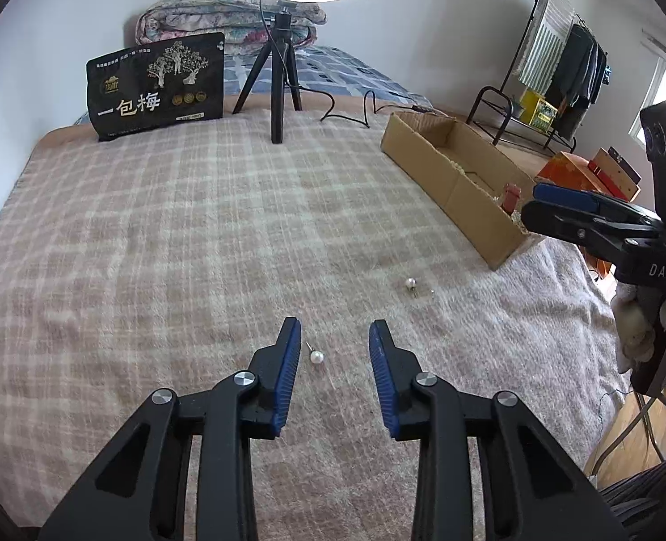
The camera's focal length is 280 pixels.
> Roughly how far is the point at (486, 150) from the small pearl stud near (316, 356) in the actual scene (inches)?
Just about 16.7 in.
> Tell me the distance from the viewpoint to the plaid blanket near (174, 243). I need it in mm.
I'd estimate 217 mm.
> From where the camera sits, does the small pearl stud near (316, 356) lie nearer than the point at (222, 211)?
yes
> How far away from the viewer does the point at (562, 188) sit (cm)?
It's 15.9 cm away.
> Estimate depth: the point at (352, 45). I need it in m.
Its depth is about 1.243 m.
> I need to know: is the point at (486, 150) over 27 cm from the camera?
yes
